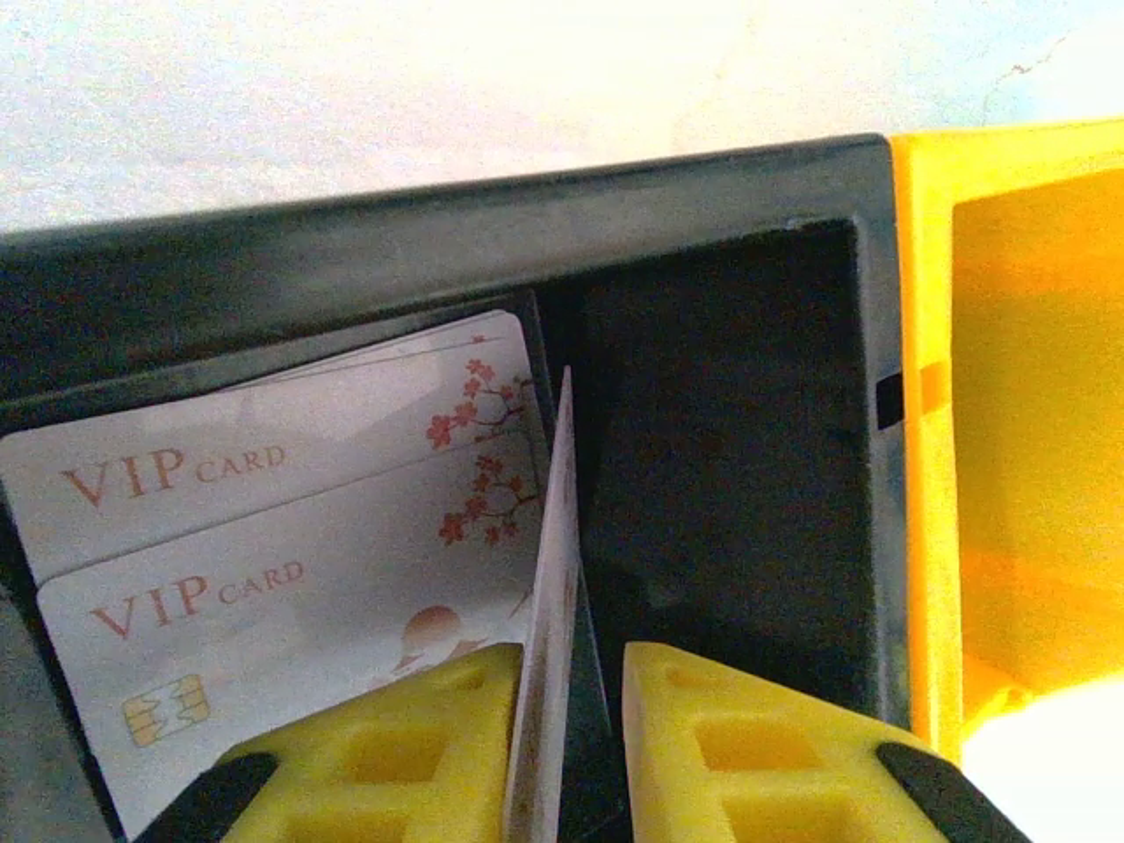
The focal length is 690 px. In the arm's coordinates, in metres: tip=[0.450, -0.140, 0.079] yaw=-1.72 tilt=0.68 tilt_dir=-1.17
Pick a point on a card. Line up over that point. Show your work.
Card: pixel (102, 487)
Going straight down, the gripper lands at: (432, 581)
Error right in the image ≈ -0.052 m
Error up in the image ≈ 0.025 m
Image right, in the arm's axes = (cos(yaw), sin(yaw)) = (cos(-1.72), sin(-1.72)) = (-0.149, -0.989)
Image up, in the arm's axes = (-sin(yaw), cos(yaw)) = (0.989, -0.149)
Move = error right × image right + error up × image up = -0.052 × (-0.149, -0.989) + 0.025 × (0.989, -0.149) = (0.032, 0.048) m
New position = tip + move = (0.450, -0.140) + (0.032, 0.048) = (0.482, -0.092) m
Length of the move = √(0.032² + 0.048²) = 0.058 m
Lined up already (within 0.02 m)? 0.058 ≥ 0.02, so no
